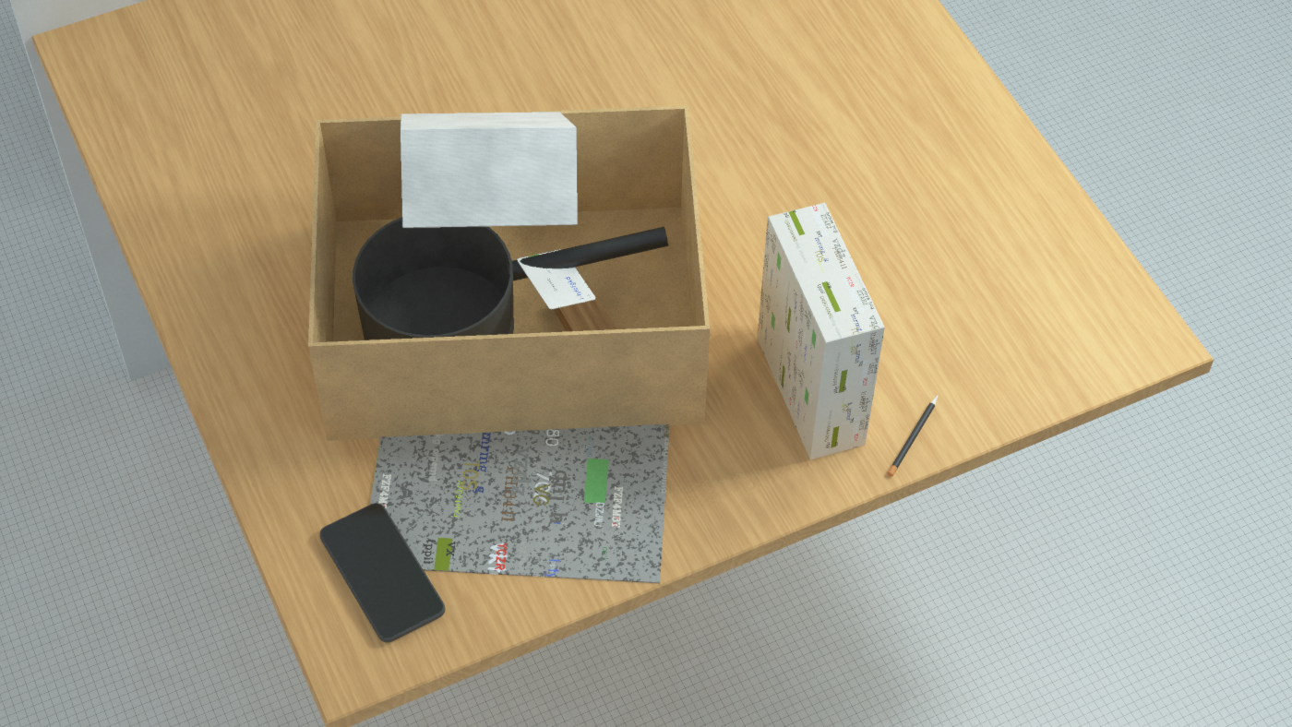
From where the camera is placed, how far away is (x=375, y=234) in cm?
235.6

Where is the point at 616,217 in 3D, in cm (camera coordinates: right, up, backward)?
(-3.4, 16.6, -249.5)

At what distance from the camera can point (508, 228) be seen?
8.151 feet

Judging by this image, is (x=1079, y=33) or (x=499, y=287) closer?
(x=499, y=287)

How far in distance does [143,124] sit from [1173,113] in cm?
175.7

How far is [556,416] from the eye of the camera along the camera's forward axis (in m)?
2.308

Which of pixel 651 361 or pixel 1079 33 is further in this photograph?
pixel 1079 33

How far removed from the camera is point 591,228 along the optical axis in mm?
2486

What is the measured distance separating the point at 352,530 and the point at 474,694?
75.9 centimetres

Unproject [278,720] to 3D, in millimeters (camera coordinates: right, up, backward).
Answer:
(-489, -475, -2922)

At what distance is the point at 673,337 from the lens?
2205 mm

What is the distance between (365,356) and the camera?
7.219ft

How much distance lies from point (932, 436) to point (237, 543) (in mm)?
1166

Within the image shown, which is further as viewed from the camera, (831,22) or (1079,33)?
(1079,33)

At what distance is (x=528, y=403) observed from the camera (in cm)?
228.6

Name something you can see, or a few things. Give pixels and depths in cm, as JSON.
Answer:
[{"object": "pen", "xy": [912, 437], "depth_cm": 232.0}, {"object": "box", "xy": [488, 170], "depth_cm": 213.9}]

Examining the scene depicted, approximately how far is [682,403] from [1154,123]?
153.8cm

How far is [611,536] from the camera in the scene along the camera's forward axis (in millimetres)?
2252
